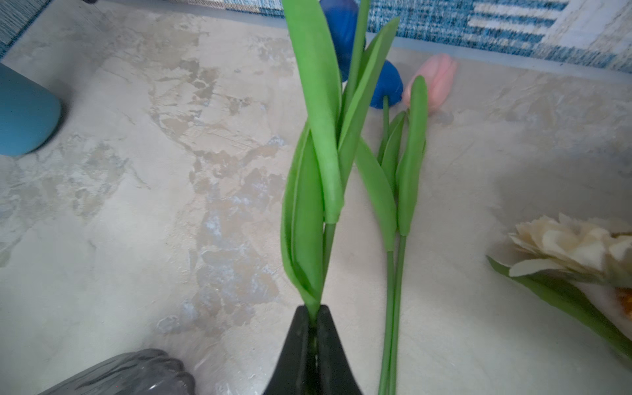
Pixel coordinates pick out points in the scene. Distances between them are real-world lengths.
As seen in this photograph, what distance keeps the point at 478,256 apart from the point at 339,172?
0.14 meters

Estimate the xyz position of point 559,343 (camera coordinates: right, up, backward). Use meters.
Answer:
(0.163, -0.092, -0.146)

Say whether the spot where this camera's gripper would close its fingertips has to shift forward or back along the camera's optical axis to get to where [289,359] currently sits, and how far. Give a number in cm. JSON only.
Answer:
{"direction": "back", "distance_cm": 2.8}

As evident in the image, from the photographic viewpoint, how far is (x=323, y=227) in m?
0.11

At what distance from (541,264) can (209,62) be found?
379mm

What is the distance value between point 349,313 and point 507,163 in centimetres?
17.5

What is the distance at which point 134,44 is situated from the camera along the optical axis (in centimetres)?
34.0

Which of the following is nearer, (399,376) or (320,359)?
(320,359)

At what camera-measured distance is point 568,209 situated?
16.8 cm

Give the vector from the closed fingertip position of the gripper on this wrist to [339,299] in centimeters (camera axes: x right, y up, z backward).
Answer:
(2.2, -2.8, -8.4)

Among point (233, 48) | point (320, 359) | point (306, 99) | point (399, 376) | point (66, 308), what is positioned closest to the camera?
point (320, 359)

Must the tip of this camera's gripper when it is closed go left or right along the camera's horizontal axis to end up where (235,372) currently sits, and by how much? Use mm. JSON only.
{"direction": "left", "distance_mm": 60}

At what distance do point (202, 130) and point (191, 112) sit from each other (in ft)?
0.11

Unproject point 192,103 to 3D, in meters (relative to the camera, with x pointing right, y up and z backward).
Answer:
(-0.150, 0.107, -0.278)

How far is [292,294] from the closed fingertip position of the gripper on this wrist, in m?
0.10

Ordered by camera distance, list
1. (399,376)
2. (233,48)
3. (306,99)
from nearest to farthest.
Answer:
(306,99)
(399,376)
(233,48)

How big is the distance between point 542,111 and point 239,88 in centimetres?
30.5

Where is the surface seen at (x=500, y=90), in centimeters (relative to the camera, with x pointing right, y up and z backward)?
(17.6, 9.1, -20.7)

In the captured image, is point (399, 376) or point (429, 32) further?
point (429, 32)

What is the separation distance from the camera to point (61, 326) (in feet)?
0.72

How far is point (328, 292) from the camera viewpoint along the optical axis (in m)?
0.18

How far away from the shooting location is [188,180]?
0.798ft

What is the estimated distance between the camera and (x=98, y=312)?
21.5cm

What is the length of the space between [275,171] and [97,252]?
0.21 meters

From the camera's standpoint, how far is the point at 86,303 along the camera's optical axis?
221 millimetres

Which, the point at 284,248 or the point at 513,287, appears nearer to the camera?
the point at 284,248

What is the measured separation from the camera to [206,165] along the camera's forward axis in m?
0.24
